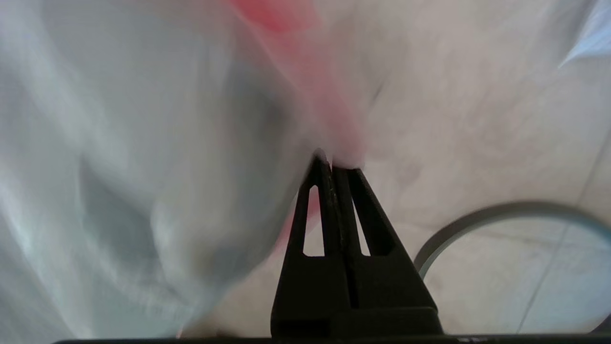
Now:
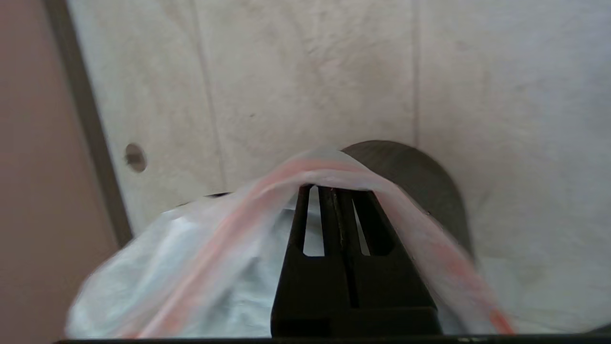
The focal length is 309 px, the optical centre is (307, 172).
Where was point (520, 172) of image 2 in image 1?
[411, 66]
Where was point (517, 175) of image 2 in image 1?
[408, 69]
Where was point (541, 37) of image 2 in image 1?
out of view
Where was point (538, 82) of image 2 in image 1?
out of view
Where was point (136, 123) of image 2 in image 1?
out of view
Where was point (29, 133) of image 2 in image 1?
out of view
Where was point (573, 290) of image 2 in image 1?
[442, 188]
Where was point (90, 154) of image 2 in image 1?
out of view
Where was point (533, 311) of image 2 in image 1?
[408, 211]
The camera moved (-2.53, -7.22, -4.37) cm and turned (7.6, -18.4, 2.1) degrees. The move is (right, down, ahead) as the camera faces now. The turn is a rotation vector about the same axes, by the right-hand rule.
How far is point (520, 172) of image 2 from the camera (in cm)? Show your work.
In image 1: (411, 66)
Lens distortion: small
Corrected for the turn = (411, 66) rotated by (-7.6, 18.4, -2.1) degrees = (528, 90)
Shift in y = 90 - 172 = -82 px
Pixels from centre = 90 - 172 = -82 px
Depth = (focal length · move down - pixels from centre · move ahead) / shift = (309 · (-7.22) - (-82) · (-4.37)) / (-82) = (-2230.98 - 358.34) / (-82) = -2589.32 / (-82) = 31.6 cm
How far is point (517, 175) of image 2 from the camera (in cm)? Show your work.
In image 1: (408, 69)
Lens distortion: small
Corrected for the turn = (408, 69) rotated by (-7.6, 18.4, -2.1) degrees = (525, 93)
Shift in y = 93 - 175 = -82 px
Pixels from centre = 93 - 172 = -79 px
Depth = (focal length · move down - pixels from centre · move ahead) / shift = (309 · (-7.22) - (-79) · (-4.37)) / (-82) = (-2230.98 - 345.23) / (-82) = -2576.21 / (-82) = 31.4 cm
